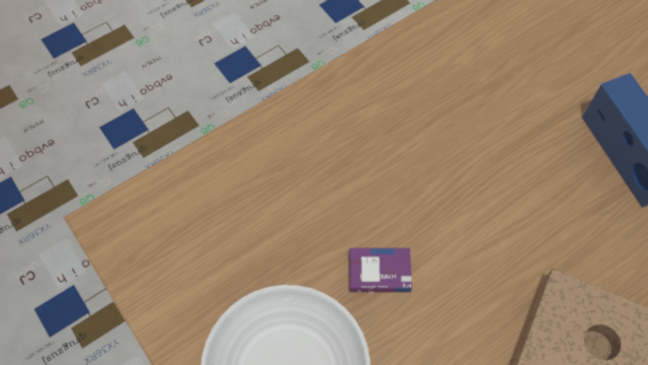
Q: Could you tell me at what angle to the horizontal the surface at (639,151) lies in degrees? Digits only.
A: 90
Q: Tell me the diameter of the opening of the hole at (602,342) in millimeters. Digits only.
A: 29
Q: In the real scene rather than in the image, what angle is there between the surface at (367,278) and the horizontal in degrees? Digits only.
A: 0
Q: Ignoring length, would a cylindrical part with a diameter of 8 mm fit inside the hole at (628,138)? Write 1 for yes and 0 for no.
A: 1
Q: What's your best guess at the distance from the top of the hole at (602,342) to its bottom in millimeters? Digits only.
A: 21
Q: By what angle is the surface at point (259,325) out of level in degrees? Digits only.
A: 36
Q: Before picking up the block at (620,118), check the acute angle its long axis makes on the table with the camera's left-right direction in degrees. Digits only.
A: 68
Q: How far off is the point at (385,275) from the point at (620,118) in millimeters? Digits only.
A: 251
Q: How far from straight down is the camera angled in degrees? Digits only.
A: 27
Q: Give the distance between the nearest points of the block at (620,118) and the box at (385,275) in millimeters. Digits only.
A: 214
